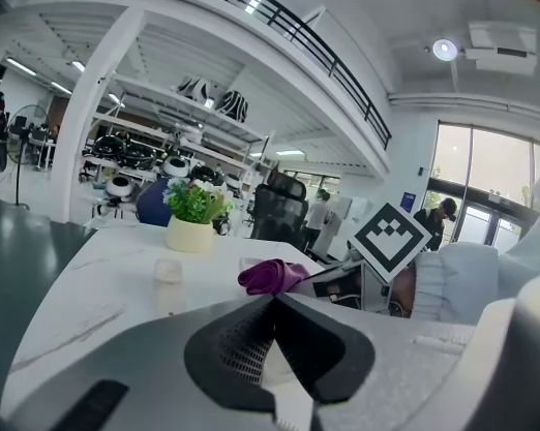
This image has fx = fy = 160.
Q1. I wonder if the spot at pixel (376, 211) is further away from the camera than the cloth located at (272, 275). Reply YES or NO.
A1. NO.

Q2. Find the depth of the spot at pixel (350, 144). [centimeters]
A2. 253.9 cm.

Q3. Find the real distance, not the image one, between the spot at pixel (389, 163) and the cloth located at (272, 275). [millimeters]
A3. 4353 mm.

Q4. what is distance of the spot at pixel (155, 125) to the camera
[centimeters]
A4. 464.4 cm.

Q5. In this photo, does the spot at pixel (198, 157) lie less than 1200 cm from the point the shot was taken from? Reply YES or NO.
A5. YES.

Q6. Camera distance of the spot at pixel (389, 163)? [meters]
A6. 3.157 m.

